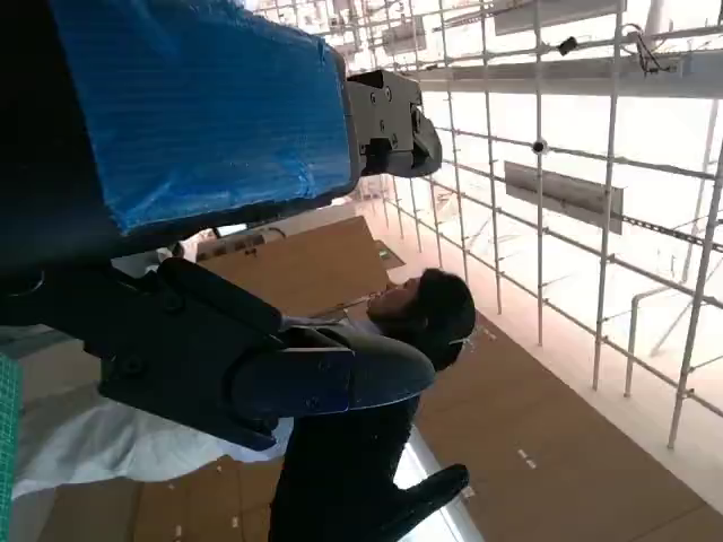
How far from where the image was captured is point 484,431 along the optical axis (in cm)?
210.8

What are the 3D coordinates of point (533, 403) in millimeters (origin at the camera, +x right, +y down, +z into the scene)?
(872, 652, 2212)

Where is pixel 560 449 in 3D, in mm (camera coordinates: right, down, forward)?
(899, 789, 1968)

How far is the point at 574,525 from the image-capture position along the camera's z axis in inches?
66.14

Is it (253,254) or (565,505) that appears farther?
(253,254)

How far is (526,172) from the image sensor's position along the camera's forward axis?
2.773 metres

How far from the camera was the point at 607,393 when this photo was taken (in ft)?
7.567

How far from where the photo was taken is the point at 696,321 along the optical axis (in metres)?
2.027

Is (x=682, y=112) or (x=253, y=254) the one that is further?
(x=253, y=254)

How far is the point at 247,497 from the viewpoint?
1998 millimetres

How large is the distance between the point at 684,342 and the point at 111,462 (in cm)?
240.4

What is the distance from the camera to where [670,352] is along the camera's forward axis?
2189 mm

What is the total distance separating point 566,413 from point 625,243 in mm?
928

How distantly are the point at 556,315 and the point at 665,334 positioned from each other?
676mm

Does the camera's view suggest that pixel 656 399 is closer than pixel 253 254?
Yes

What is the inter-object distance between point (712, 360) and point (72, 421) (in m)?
2.513

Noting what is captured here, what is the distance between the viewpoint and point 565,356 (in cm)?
261.1

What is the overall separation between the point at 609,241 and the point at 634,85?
0.803 metres

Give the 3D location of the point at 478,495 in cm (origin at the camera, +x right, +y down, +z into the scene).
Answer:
(49.6, 92.8, 184.3)

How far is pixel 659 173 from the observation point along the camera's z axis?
6.552ft

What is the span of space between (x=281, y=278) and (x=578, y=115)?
2274 millimetres
